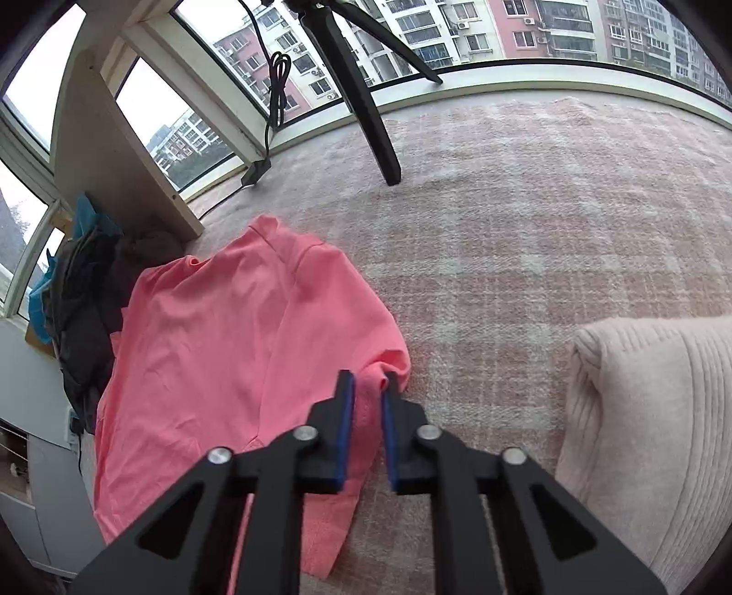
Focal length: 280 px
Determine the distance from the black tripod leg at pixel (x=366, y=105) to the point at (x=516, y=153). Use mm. That's roughly 118 millimetres.
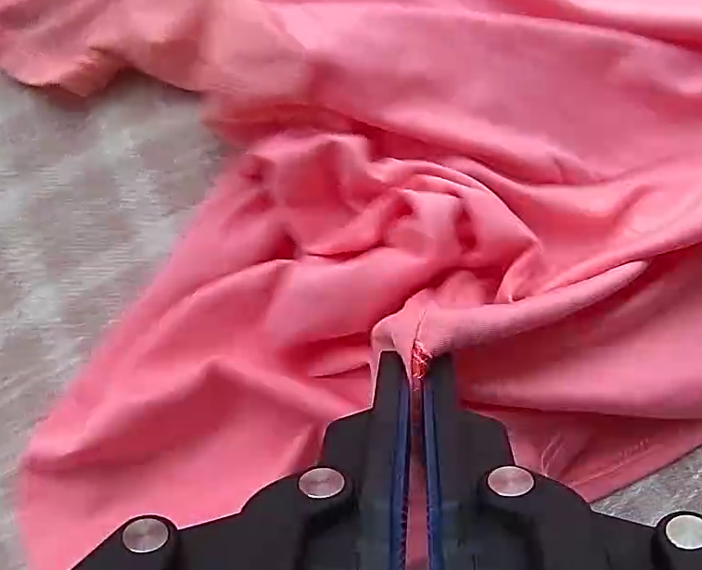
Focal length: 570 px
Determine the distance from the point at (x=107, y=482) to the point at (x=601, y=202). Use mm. That's roughly 175 millimetres.
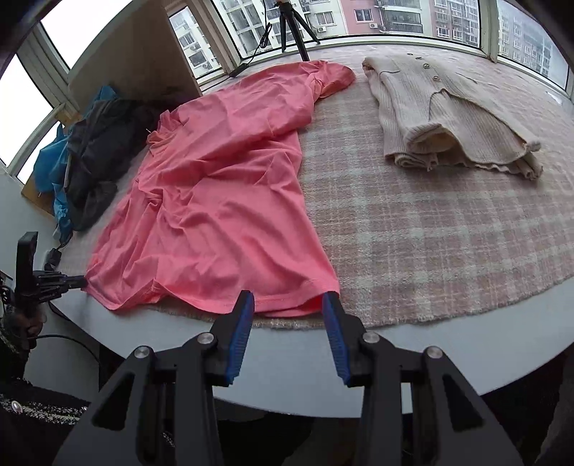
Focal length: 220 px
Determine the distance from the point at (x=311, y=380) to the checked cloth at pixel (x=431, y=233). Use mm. That's roughly 153 millimetres.
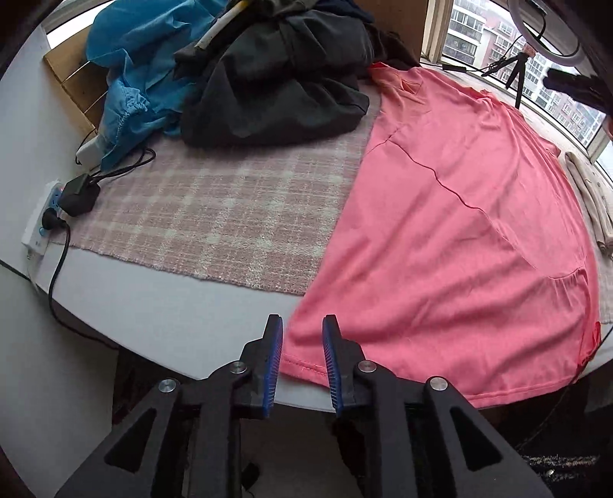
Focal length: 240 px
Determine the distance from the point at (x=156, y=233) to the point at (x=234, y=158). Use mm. That's roughly 112 millimetres.
